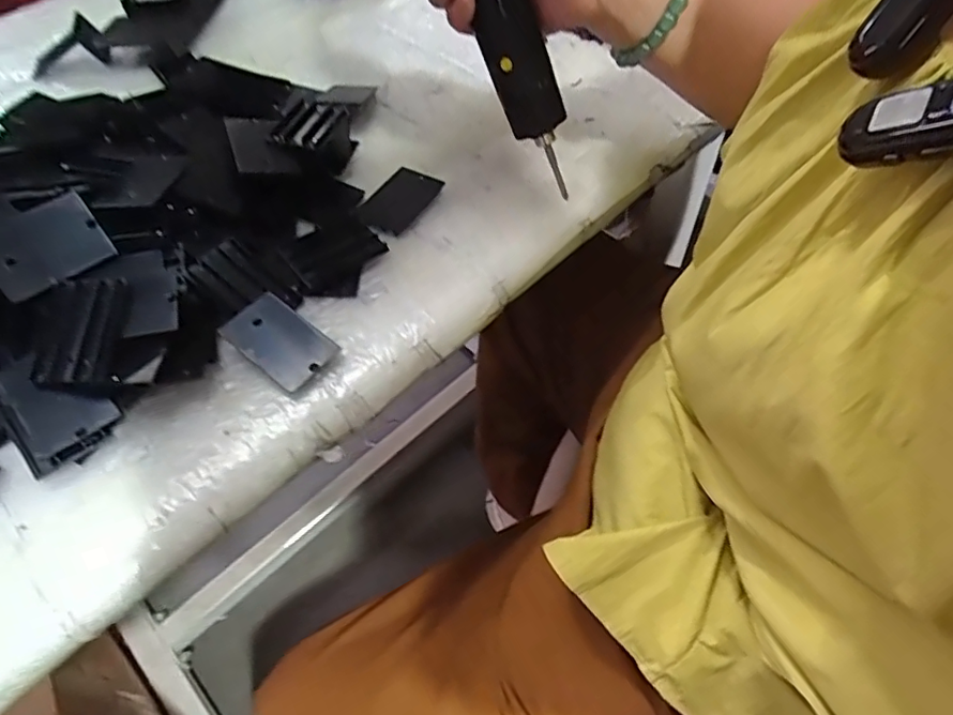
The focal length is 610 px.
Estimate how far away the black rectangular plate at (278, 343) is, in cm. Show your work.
Edges: (241, 311), (317, 374)
Actual span ~ 5.3 cm
Span in the image = sqrt((317 - 241)**2 + (374 - 311)**2) = 99 px
Depth = focal length * actual span / span in the image = 610 * 5.3 / 99 = 32.7 cm
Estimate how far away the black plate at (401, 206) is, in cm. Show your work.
Edges: (372, 228), (426, 175)
Actual span ~ 5.0 cm
Span in the image = sqrt((426 - 372)**2 + (228 - 175)**2) = 76 px
Depth = focal length * actual span / span in the image = 610 * 5.0 / 76 = 40.1 cm
